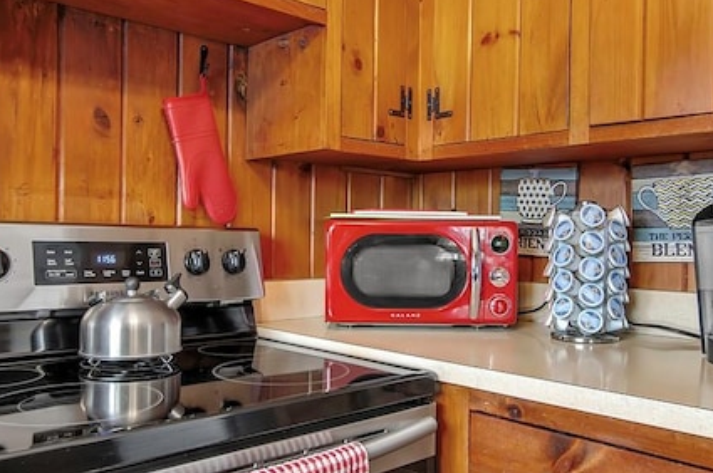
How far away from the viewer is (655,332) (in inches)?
58.5

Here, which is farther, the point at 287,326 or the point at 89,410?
the point at 287,326

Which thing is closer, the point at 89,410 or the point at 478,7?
the point at 89,410

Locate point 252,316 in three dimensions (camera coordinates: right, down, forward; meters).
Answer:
(-0.24, 0.19, 1.56)

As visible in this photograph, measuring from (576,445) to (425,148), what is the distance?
2.83 feet

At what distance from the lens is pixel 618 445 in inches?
36.8

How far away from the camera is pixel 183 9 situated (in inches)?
53.7

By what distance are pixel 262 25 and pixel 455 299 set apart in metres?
0.75

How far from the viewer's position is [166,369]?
113 centimetres

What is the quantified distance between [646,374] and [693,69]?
557 mm

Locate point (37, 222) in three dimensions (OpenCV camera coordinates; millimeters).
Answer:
(-610, -27, 1271)

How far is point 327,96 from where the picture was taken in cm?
147

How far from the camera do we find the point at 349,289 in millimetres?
1515

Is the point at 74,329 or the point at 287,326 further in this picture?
the point at 287,326

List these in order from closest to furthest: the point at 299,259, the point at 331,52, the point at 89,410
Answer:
the point at 89,410, the point at 331,52, the point at 299,259

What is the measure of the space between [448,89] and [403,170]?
37 cm

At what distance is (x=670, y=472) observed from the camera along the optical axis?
0.89 meters

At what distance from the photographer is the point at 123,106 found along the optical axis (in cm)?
143

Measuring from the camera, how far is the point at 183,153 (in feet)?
4.95

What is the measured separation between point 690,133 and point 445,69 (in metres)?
0.60

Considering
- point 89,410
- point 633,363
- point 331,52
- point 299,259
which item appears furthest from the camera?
point 299,259

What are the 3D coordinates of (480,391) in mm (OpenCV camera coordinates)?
(206, 257, 1100)

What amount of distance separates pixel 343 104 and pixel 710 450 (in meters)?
0.98
